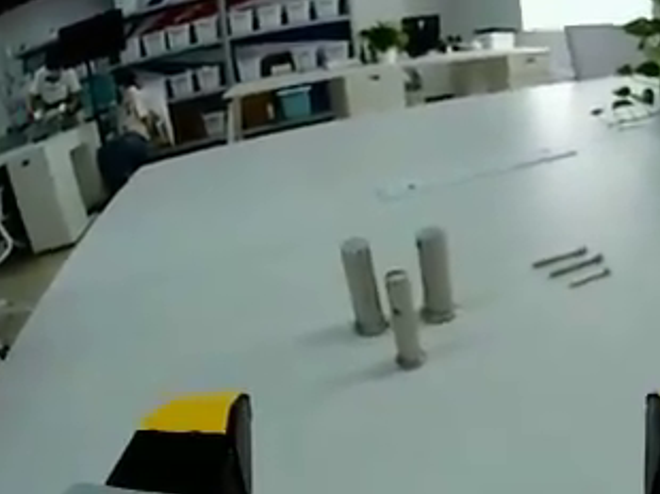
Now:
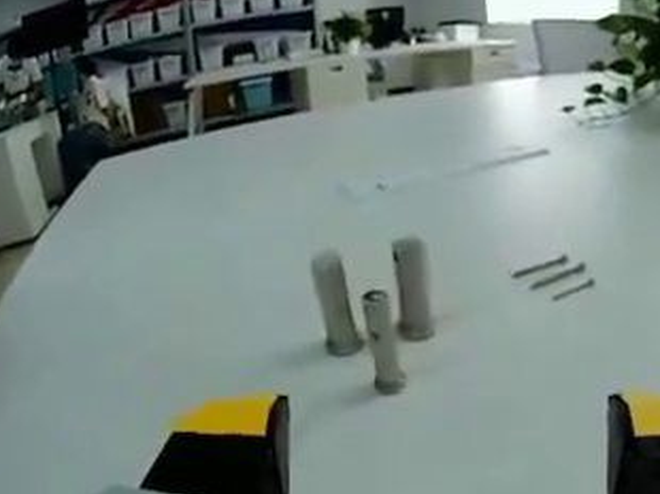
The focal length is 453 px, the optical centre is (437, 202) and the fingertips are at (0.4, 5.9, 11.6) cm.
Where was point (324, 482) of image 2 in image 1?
[345, 457]
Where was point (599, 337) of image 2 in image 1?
[614, 322]
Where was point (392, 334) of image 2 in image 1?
[415, 317]
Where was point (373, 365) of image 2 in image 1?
[395, 343]
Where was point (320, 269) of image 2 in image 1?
[349, 255]
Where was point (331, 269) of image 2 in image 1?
[359, 255]
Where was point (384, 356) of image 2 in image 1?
[405, 336]
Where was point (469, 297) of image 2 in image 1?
[492, 284]
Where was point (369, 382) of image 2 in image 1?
[391, 359]
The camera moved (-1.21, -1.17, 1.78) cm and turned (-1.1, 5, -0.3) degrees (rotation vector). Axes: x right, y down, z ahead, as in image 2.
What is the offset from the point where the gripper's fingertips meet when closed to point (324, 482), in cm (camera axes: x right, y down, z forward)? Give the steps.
Same point in image 1: (345, 457)
Lens distortion: too large to triangulate
Estimated depth ≈ 17.9 cm
Right of the camera ≈ -5.3 cm
Down from the camera ≈ 13.2 cm
From the fingertips = (right, down, depth) - fingertips = (-5.3, 13.2, 17.9) - (0.4, 5.9, 11.6) = (-5.7, 7.3, 6.3) cm
Would closing now pinch that exact spot? no
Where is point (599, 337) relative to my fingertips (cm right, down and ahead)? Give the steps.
Same point in image 1: (614, 322)
Lens distortion: large, but it mostly cancels out here
Corrected for the turn = (614, 322) rotated by (1.1, -5, 0.3) degrees = (569, 310)
Parallax in x = 569 - 599 = -30 px
Pixels from centre = 569 - 437 = 132 px
Depth = (focal length × move right - pixels from centre × move ahead) / parallax = (453 × (-1.21) - 132 × 1.78) / (-30) = (-548.13 - 234.96) / (-30) = -783.09 / (-30) = 26.1 cm
Right of the camera ≈ 10.1 cm
Down from the camera ≈ 8.4 cm
From the fingertips = (right, down, depth) - fingertips = (10.1, 8.4, 26.1) - (0.4, 5.9, 11.6) = (9.7, 2.5, 14.5) cm
Would closing now pinch that exact spot? no
